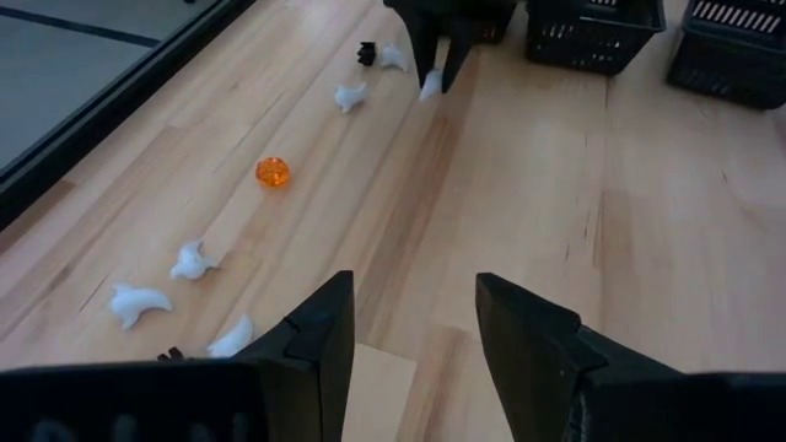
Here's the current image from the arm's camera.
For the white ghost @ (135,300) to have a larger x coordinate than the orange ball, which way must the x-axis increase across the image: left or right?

left

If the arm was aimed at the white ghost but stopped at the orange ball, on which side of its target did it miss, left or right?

right

